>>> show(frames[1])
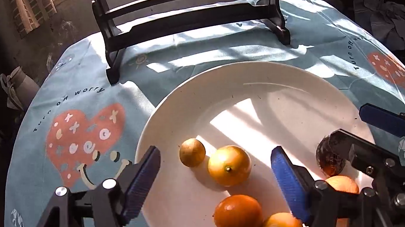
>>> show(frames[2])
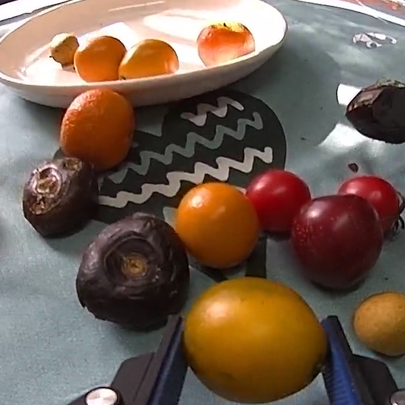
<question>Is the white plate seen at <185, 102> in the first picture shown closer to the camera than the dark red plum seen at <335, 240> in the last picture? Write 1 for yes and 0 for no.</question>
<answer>0</answer>
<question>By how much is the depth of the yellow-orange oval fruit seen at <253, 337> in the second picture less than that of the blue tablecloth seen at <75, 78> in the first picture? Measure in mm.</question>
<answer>212 mm</answer>
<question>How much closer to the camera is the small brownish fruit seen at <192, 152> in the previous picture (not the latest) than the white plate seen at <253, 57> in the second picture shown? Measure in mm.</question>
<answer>80 mm</answer>
